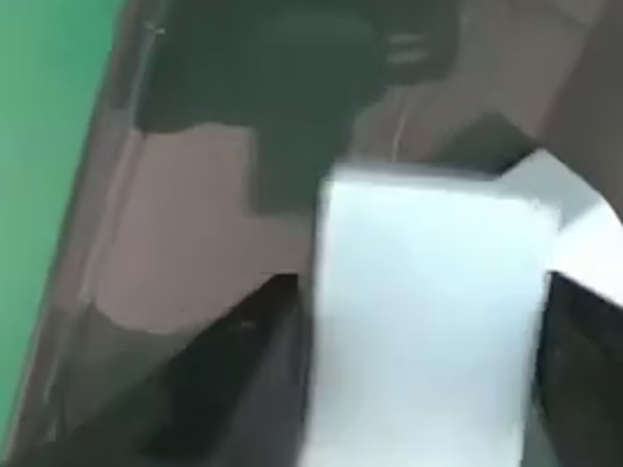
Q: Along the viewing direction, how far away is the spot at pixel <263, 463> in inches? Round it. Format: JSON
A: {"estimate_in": 3}
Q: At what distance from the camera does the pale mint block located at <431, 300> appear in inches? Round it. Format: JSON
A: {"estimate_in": 4}
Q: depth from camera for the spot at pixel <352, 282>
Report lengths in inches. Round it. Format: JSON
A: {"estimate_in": 4}
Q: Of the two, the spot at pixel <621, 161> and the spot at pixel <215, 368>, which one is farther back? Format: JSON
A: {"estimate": "spot at pixel <621, 161>"}
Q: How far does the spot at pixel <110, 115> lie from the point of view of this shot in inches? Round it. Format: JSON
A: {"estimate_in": 6}
